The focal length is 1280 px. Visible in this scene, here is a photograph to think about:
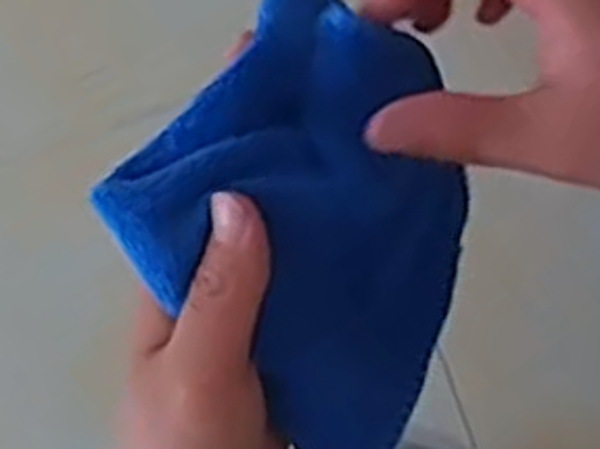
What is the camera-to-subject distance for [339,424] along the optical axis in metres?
0.385

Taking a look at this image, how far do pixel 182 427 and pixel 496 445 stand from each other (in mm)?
1058

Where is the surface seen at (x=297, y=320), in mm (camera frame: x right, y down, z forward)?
(-1, 27, 362)

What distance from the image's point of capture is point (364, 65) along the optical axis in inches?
14.04

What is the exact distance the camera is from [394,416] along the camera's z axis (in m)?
0.400

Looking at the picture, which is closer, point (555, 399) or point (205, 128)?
point (205, 128)

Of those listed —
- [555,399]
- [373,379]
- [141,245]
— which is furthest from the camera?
[555,399]

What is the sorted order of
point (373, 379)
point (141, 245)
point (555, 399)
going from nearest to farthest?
point (141, 245)
point (373, 379)
point (555, 399)

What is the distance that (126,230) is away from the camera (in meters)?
0.339

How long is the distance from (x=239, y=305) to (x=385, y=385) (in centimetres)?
7.7

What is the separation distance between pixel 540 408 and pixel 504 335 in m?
0.085

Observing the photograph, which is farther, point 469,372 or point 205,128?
point 469,372

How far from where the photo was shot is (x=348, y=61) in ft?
1.166

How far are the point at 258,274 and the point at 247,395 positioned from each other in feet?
0.121

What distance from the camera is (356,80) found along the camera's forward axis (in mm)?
356

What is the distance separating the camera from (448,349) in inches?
53.01

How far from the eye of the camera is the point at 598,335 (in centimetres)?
124.1

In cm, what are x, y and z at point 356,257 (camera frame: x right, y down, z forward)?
(1.6, 1.0, 37.0)

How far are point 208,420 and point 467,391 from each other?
1.042 metres

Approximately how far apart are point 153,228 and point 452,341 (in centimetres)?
102.5

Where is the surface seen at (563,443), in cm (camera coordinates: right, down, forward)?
(27.2, 22.7, 130.7)

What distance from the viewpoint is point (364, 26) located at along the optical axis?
1.164 feet

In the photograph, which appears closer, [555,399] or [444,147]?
[444,147]
